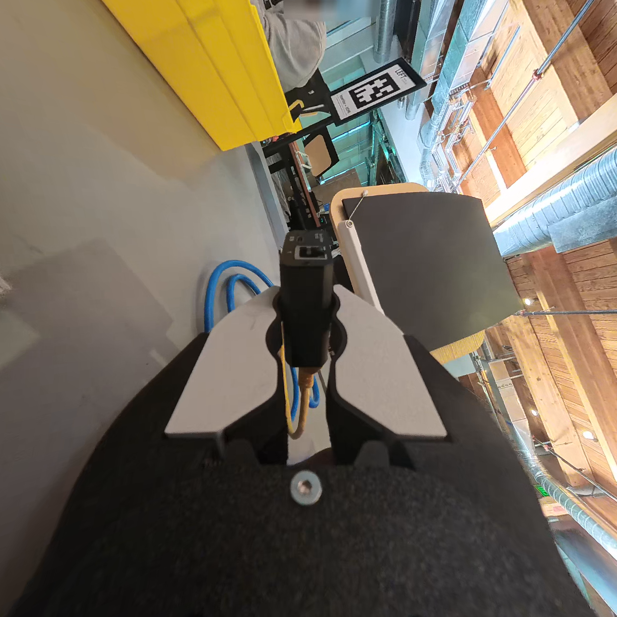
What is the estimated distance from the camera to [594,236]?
1959 millimetres

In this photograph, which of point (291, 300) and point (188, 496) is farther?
point (291, 300)

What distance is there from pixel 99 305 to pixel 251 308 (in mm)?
71

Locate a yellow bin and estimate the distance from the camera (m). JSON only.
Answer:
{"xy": [207, 67], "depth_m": 0.246}

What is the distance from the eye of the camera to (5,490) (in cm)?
7.2

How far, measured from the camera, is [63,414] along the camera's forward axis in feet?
0.30

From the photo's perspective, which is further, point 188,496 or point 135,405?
point 135,405

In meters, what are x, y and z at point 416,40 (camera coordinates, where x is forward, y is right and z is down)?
(3.726, 1.561, -3.859)

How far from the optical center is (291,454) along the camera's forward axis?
0.820ft

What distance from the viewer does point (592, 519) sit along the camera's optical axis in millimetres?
3483

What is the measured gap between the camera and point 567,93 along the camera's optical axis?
2393 millimetres

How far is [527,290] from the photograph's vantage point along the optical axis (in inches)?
172.52

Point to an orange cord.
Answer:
[305, 384]

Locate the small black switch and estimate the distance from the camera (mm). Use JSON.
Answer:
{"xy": [305, 317], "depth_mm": 108}

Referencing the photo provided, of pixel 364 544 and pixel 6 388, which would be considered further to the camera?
pixel 6 388

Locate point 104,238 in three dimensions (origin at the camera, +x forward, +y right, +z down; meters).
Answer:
(0.129, -0.102, -0.035)

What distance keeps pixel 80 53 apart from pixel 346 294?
0.712 feet

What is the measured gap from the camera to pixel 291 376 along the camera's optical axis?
31.3cm

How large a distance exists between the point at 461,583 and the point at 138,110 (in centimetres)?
28.9

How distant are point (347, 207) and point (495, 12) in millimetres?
4041
